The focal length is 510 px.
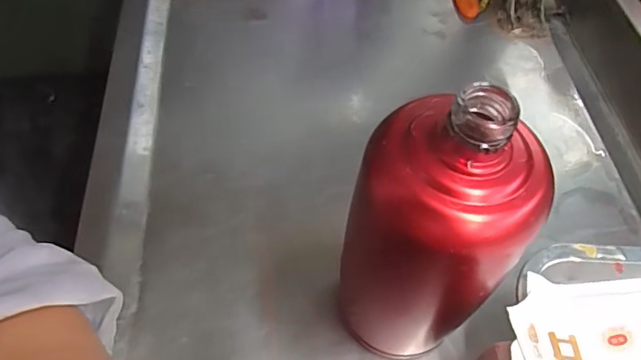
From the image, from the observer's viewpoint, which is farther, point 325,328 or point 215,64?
point 215,64

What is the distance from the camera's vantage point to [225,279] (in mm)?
349

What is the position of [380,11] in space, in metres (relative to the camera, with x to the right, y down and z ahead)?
(0.063, -0.176, 0.537)

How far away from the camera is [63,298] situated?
0.267 m

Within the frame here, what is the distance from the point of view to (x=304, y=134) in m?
0.652

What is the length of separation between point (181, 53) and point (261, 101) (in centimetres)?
10.7

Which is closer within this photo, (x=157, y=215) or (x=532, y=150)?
(x=532, y=150)

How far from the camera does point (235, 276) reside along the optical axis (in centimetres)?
35.1

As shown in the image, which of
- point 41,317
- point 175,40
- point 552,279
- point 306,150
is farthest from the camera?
point 306,150

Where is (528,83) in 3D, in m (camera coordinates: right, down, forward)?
(0.196, -0.091, 0.481)

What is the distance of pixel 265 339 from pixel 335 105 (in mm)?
351

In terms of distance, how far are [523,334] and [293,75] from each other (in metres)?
0.397

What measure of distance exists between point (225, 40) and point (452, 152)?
1.253ft

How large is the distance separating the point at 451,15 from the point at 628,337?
362mm

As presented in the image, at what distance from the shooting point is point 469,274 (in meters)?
0.226

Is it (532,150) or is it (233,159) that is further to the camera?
(233,159)

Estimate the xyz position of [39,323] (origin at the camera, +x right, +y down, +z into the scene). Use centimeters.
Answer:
(-14.1, 7.2, 25.7)

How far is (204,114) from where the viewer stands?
2.022 ft

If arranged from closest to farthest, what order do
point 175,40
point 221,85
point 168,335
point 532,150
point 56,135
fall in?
point 532,150
point 168,335
point 175,40
point 221,85
point 56,135

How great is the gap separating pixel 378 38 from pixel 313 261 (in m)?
0.280

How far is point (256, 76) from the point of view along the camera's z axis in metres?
0.574

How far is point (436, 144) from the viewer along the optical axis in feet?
0.683

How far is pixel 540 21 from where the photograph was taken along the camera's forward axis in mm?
517
